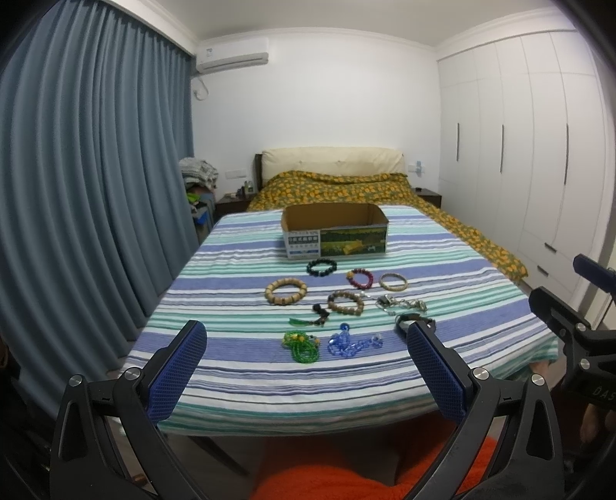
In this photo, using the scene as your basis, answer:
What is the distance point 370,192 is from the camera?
2.318m

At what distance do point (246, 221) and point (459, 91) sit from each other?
2.874 m

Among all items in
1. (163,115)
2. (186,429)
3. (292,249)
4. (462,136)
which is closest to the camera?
(186,429)

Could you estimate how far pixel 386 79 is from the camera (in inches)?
86.27

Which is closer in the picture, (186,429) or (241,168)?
(186,429)

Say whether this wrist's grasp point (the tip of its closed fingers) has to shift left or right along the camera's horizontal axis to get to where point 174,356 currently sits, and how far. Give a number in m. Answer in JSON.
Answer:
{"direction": "left", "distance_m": 0.052}

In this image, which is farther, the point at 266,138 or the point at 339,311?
the point at 266,138

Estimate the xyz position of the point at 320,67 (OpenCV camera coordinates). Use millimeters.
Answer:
(175, -2166, 2116)

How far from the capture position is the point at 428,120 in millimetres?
2431

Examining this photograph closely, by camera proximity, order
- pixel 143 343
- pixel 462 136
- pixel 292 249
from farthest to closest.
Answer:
pixel 462 136 > pixel 292 249 > pixel 143 343

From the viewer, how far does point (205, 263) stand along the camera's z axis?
0.625 meters

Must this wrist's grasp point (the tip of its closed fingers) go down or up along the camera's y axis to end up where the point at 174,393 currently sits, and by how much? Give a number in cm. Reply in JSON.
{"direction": "down", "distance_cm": 2.1}

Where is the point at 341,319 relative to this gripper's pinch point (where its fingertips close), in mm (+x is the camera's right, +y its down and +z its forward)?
(65, 83, 286)

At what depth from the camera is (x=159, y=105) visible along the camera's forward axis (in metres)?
1.465

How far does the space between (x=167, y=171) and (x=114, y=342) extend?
55.36 inches

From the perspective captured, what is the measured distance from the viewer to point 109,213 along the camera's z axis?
1097 millimetres

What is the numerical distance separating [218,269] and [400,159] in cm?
262.8

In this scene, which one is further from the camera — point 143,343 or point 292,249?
point 292,249

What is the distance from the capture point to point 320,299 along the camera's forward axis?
1.549 feet

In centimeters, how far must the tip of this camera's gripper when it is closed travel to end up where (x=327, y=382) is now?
22.3

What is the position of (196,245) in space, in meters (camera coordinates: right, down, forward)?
(-1.064, -0.084, 2.137)

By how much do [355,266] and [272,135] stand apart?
240.4 cm

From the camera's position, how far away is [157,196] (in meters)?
1.612

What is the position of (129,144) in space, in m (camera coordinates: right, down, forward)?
(-1.265, -0.795, 1.216)

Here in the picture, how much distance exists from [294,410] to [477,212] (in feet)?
8.873

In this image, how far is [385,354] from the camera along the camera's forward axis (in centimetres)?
33.2

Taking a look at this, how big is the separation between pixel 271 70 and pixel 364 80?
3.588 ft
